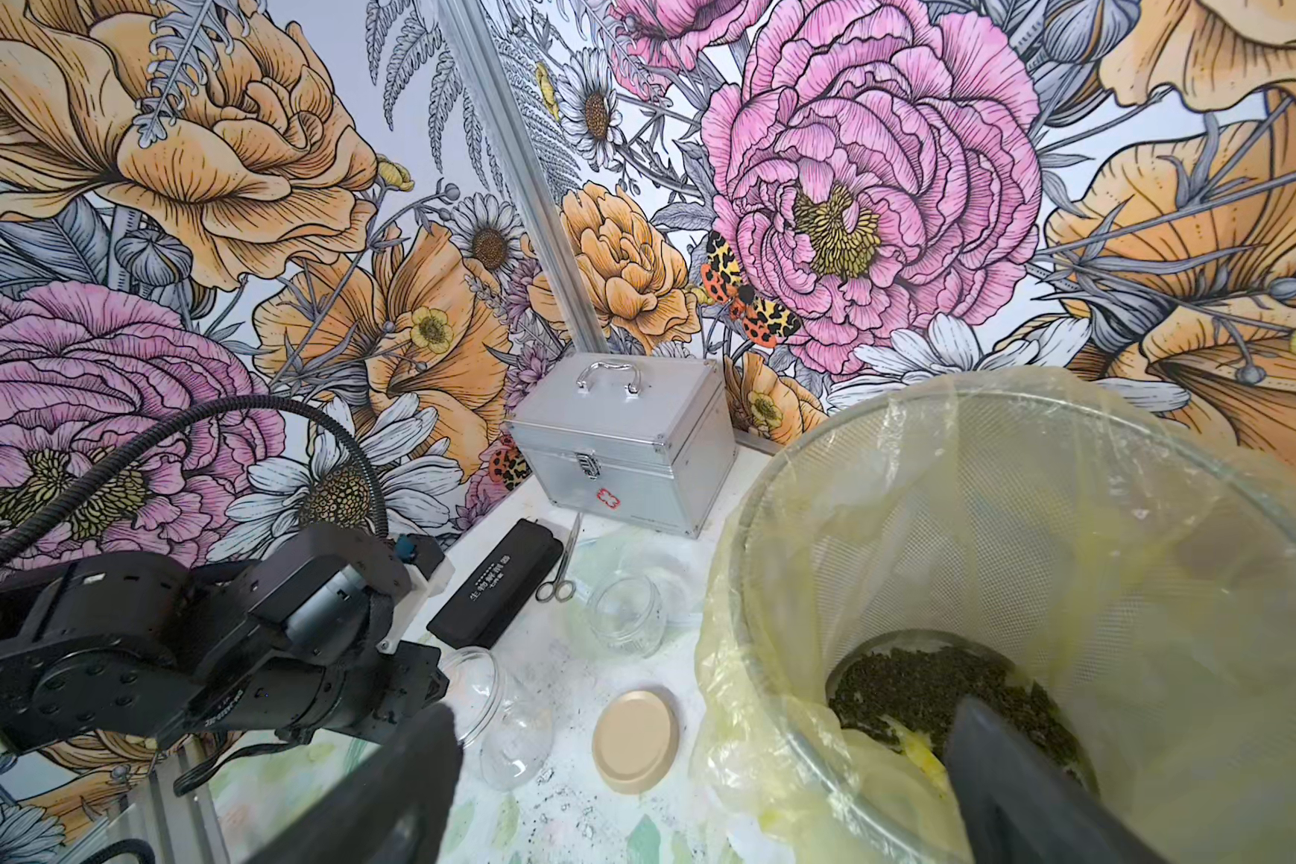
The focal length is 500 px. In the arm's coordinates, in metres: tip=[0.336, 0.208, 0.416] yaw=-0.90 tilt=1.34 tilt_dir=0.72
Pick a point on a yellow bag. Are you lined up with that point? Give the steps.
Yellow bag: pixel (735, 743)
Going straight down, the gripper lands: below the image
Error right in the image ≈ -0.017 m
Error up in the image ≈ 0.046 m
Image right, in the arm's axes = (cos(yaw), sin(yaw)) = (cos(-0.90), sin(-0.90)) = (0.622, -0.783)
Image up, in the arm's axes = (-sin(yaw), cos(yaw)) = (0.783, 0.622)
Move = error right · image right + error up · image up = -0.017 · (0.622, -0.783) + 0.046 · (0.783, 0.622) = (0.025, 0.042) m
New position = tip + move = (0.336, 0.208) + (0.025, 0.042) = (0.361, 0.250) m
Length of the move = √(0.025² + 0.042²) = 0.049 m
Lined up (within 0.02 m)? 0.049 ≥ 0.02, so no
